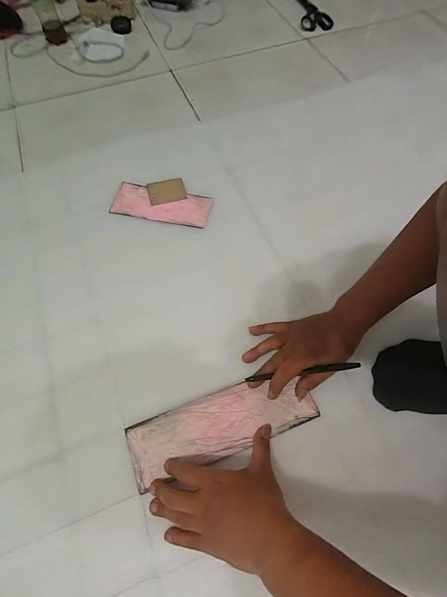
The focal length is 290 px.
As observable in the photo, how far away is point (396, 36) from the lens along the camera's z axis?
0.863 meters

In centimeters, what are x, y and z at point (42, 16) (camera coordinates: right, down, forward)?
(-44.9, -69.9, 71.9)

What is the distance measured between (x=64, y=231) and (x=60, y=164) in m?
0.177

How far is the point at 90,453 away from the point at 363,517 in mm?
344

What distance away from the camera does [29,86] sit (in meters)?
0.702

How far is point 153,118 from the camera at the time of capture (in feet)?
2.110

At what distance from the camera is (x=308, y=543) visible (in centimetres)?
24.4

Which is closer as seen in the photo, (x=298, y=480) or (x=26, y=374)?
(x=298, y=480)

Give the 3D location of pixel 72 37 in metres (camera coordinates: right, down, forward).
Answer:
(-0.400, -0.690, 0.767)

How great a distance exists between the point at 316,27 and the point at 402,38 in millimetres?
279

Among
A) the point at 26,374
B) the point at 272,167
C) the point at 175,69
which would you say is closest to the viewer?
the point at 26,374

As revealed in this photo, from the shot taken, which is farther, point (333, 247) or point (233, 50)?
point (233, 50)

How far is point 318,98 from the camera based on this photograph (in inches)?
27.24

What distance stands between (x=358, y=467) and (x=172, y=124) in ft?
2.328

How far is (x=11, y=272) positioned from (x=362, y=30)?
1132mm

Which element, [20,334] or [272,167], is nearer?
[20,334]

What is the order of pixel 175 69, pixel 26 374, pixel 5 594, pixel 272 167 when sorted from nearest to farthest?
pixel 5 594 → pixel 26 374 → pixel 272 167 → pixel 175 69

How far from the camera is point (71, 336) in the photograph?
1.457 ft

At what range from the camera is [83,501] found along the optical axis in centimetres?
35.5

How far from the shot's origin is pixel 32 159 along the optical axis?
0.595 metres

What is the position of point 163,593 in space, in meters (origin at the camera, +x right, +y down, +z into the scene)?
(-0.065, 0.322, 0.317)

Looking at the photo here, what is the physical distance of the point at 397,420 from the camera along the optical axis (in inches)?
15.21

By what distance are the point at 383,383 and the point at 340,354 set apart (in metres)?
0.093
